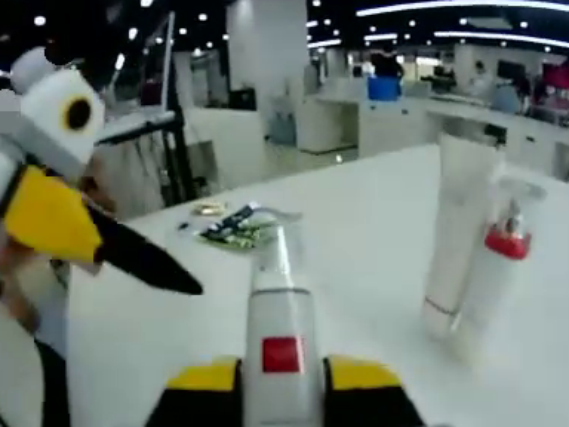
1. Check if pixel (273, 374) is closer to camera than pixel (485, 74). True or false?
true
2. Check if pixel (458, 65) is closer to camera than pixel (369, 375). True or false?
false
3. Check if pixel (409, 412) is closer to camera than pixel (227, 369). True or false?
true
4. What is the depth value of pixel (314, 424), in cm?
8 cm
